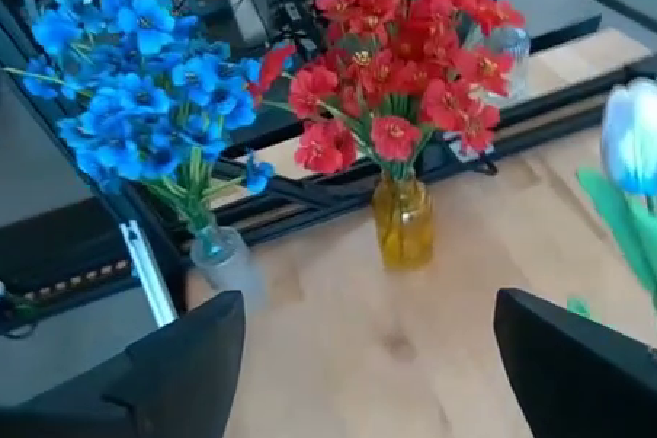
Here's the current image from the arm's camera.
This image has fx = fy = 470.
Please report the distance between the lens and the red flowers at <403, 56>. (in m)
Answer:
0.329
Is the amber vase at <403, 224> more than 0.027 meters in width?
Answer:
Yep.
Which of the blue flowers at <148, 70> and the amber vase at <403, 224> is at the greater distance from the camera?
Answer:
amber vase
